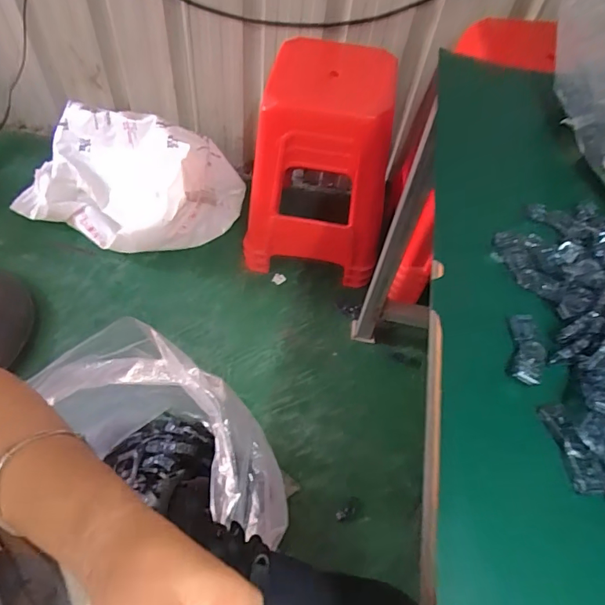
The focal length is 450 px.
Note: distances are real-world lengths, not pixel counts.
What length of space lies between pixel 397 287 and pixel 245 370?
1.552 ft

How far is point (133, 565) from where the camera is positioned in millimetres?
198

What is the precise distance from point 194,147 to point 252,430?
0.921 meters

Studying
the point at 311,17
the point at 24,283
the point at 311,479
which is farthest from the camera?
the point at 24,283

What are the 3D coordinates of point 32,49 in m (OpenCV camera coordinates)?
(-0.938, -0.880, 1.524)

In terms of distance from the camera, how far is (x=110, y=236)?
129.6 centimetres

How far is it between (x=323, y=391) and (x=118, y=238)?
2.380 ft

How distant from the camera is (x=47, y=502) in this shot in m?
0.250

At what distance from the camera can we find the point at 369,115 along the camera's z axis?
91.6cm

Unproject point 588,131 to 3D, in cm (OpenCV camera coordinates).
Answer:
(30.6, -18.2, 47.8)

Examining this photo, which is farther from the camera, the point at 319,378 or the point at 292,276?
the point at 292,276

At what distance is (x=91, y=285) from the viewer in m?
1.271

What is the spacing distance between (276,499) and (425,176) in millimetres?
545

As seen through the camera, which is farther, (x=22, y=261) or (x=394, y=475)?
(x=22, y=261)

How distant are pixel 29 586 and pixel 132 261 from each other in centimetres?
116.0

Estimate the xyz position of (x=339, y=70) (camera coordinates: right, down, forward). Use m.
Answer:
(0.081, -0.517, 0.986)

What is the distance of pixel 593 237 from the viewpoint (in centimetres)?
41.5

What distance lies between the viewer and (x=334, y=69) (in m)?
0.988

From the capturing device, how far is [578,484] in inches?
11.59

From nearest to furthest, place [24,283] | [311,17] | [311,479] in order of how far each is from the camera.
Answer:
[311,479] → [311,17] → [24,283]

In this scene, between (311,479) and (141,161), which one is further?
(141,161)

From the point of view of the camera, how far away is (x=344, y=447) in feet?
3.514

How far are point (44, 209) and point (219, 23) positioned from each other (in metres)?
0.797
